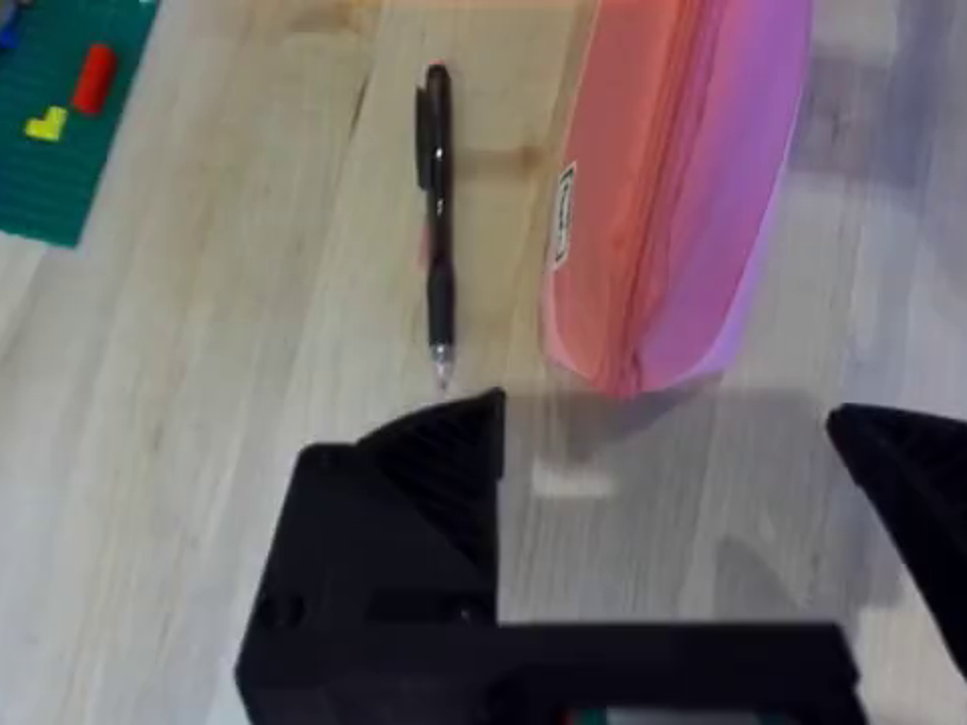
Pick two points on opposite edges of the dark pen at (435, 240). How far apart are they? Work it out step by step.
Real size ≈ 14.4 cm
Edge pixels: (431, 67), (440, 385)
Apparent size = sqrt((440 - 431)^2 + (385 - 67)^2) = 318 px
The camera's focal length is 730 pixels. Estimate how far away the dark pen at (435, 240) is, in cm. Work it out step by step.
Depth = focal length * real size / apparent size = 730 * 14.4 / 318 = 33.1 cm
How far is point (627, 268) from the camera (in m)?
0.227
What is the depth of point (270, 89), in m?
0.350
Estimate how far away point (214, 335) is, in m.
0.334
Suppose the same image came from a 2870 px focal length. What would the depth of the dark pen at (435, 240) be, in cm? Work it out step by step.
Depth = focal length * real size / apparent size = 2870 * 14.4 / 318 = 130.0 cm
